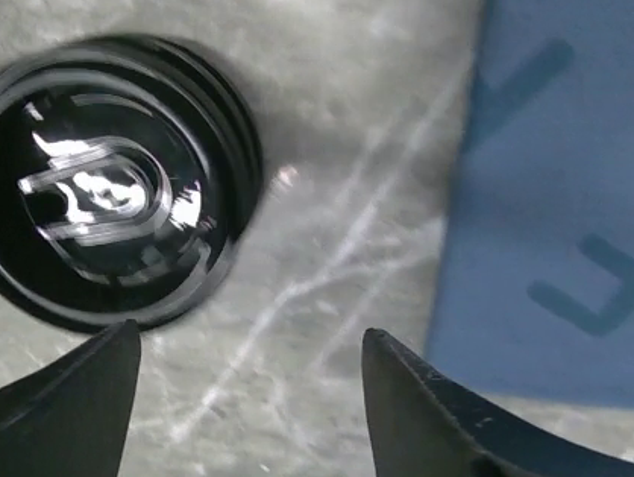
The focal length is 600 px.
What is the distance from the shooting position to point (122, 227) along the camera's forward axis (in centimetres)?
19.1

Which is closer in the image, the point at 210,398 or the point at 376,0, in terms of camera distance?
the point at 376,0

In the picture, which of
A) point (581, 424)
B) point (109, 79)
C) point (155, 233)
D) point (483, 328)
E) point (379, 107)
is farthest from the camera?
point (581, 424)

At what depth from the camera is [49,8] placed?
211 millimetres

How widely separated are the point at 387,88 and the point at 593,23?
0.212ft

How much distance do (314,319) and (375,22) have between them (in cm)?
11.9

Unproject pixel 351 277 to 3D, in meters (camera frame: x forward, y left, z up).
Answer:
(0.241, -0.013, -0.016)

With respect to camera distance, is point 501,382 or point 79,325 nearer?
point 79,325

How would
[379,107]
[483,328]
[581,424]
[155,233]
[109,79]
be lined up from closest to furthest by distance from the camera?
[109,79], [155,233], [379,107], [483,328], [581,424]

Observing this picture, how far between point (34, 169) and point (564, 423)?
0.233 meters

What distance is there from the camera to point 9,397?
0.092 meters

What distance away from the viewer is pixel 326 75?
8.31 inches

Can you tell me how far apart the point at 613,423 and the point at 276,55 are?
20.4 cm

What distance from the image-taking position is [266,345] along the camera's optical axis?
25.9cm

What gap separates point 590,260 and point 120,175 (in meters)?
0.166

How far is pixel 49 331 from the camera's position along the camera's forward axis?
0.887 feet

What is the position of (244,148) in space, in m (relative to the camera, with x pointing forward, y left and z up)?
(0.194, 0.024, 0.029)

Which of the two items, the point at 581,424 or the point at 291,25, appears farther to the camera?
the point at 581,424

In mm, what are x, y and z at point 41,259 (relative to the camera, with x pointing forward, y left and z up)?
(193, 92, -7)

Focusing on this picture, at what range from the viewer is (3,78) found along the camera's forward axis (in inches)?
6.28

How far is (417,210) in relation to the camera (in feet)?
0.745

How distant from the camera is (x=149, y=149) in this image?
0.580 ft

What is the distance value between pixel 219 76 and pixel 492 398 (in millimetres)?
172
